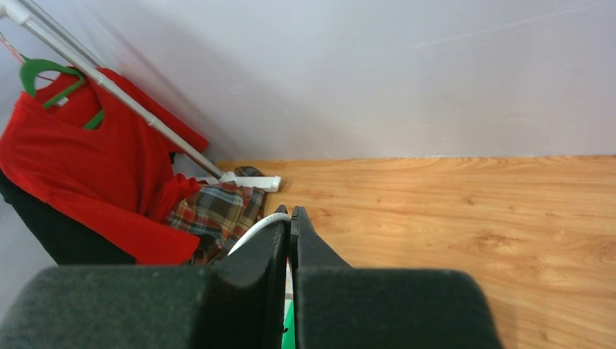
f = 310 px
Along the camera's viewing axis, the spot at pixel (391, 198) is 56.4 centimetres out.
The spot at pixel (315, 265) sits 7.9 centimetres from the camera.
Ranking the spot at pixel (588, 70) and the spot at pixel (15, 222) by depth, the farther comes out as the spot at pixel (15, 222).
